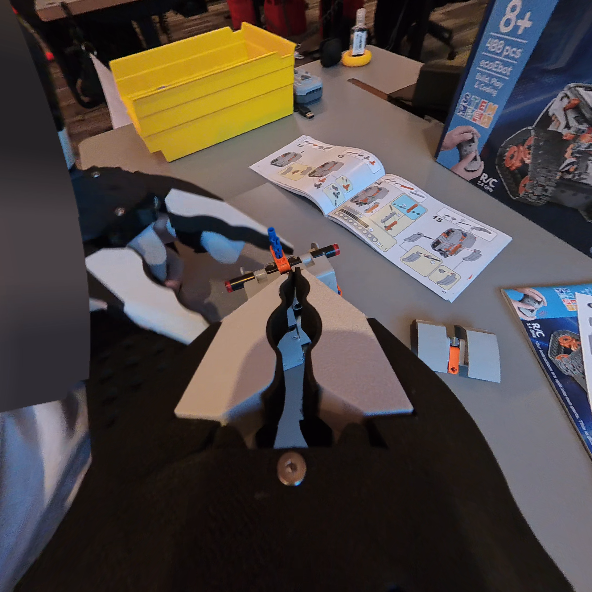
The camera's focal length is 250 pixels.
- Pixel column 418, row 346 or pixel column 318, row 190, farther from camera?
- Pixel column 318, row 190.
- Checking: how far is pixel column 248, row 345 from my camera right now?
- Approximately 85 millimetres.
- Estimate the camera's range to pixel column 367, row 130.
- Approximately 446 millimetres.
